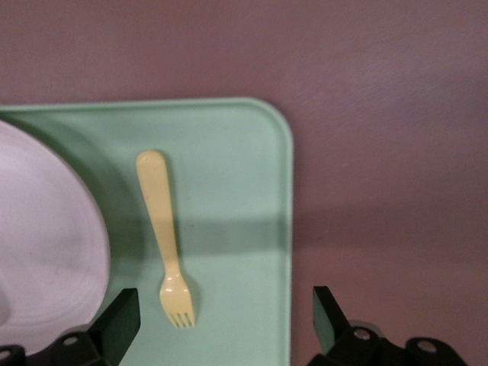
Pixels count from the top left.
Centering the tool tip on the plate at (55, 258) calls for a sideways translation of 14.1 cm to the left.
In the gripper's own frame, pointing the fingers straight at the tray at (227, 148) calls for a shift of 0.2 cm to the left and 7.9 cm up.
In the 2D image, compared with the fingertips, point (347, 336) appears lower.
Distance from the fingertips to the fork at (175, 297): 9.6 cm.
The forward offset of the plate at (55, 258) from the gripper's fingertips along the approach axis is 7.0 cm.
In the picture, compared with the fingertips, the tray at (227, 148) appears higher.
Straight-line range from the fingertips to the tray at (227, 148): 9.7 cm.
